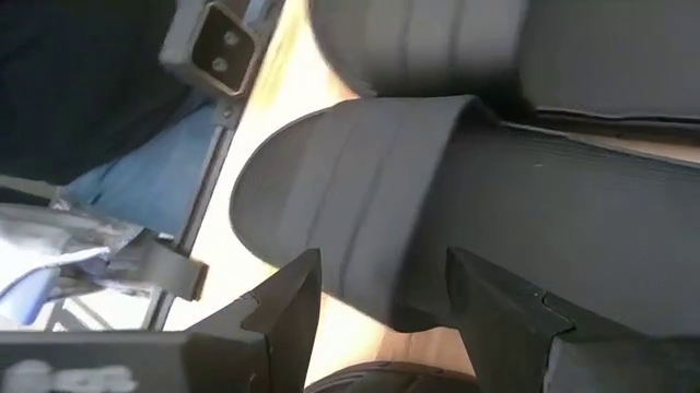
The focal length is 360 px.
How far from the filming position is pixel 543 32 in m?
0.145

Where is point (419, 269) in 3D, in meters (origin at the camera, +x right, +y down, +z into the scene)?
(0.027, 0.028, 0.141)

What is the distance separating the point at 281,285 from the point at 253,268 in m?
0.143

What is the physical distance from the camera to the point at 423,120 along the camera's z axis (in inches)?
5.09

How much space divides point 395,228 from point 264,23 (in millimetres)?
191

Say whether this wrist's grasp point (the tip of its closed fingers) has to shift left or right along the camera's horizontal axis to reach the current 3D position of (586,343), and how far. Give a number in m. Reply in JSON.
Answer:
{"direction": "right", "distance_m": 0.025}

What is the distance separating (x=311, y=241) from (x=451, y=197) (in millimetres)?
59

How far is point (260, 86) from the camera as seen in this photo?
9.56 inches

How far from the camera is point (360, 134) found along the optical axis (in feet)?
0.468

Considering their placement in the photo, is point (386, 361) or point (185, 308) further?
point (185, 308)

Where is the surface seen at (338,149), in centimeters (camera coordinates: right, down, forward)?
(-0.5, -2.1, 14.6)

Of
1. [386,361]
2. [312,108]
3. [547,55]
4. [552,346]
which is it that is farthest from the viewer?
[312,108]

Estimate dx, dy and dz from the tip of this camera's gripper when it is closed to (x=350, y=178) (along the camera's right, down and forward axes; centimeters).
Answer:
(-1.1, -2.7, 2.9)

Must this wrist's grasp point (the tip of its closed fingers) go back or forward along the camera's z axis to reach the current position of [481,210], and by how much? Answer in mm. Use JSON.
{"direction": "forward", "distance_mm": 32}

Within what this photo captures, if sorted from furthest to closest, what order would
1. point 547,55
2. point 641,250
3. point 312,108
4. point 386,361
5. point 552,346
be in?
point 312,108 > point 386,361 > point 547,55 > point 641,250 > point 552,346

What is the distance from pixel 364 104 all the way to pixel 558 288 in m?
0.104

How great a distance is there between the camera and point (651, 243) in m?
0.119

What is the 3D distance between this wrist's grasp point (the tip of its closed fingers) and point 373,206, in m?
0.025

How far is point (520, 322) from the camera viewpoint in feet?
0.223

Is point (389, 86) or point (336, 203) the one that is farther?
point (389, 86)

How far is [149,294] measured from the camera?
230 mm

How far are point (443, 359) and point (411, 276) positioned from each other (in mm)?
50

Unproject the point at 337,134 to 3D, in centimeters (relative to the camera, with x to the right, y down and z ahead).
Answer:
(-0.6, -2.7, 15.0)

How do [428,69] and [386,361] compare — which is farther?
[386,361]

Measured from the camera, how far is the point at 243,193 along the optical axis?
194 mm

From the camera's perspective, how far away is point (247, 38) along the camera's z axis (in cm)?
22.6

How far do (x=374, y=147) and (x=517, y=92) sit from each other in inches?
2.32
